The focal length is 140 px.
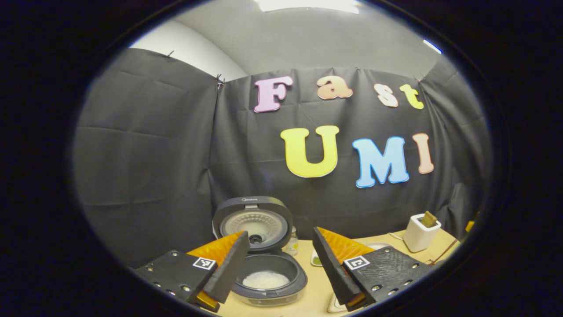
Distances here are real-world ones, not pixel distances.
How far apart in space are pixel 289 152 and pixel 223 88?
2.974ft

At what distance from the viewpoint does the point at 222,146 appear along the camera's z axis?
93.2cm

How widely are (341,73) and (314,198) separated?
1064 millimetres

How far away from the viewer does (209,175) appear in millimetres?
939

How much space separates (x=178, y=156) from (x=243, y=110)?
0.580 metres

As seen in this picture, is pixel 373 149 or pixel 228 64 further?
pixel 228 64

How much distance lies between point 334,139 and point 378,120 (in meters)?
0.351

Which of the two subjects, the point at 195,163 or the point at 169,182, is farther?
the point at 195,163

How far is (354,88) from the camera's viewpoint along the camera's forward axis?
782mm

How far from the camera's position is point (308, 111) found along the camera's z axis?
0.844 meters

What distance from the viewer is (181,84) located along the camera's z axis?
667mm

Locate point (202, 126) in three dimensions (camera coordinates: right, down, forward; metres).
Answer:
(-0.600, -0.292, 0.903)

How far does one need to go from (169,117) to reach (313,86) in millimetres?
1004

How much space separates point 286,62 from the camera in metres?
1.987

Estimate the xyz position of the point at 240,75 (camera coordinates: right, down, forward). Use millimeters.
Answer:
(-794, -1834, 2131)

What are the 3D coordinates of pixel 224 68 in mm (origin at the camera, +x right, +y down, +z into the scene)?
(-918, -1631, 1617)

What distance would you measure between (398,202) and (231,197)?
1.105 m

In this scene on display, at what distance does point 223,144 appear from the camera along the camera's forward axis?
93.1 centimetres

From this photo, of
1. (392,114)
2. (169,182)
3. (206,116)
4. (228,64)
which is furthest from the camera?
(228,64)

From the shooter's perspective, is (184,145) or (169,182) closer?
(169,182)

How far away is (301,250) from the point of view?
0.594 metres

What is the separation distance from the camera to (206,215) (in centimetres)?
82.3

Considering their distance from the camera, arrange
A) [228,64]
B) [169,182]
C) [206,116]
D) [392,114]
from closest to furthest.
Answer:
1. [169,182]
2. [392,114]
3. [206,116]
4. [228,64]
